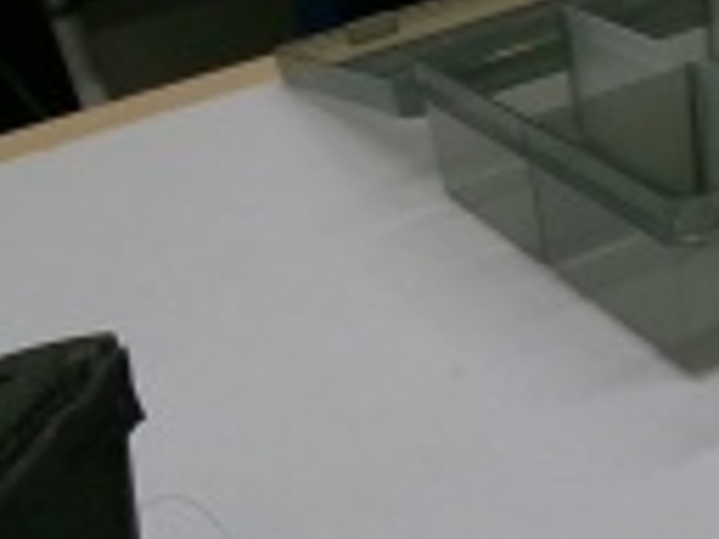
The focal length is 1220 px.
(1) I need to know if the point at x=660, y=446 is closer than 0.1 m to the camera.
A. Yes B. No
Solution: B
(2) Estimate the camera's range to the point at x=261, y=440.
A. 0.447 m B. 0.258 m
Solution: B
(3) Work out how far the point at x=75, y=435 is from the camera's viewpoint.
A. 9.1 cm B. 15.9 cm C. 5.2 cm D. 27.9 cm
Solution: A
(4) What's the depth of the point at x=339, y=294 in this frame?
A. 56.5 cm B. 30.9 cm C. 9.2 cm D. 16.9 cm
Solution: B
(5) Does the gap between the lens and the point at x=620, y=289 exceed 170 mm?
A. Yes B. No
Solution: A
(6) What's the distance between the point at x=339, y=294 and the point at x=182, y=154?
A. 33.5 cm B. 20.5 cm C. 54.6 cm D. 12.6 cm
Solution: D
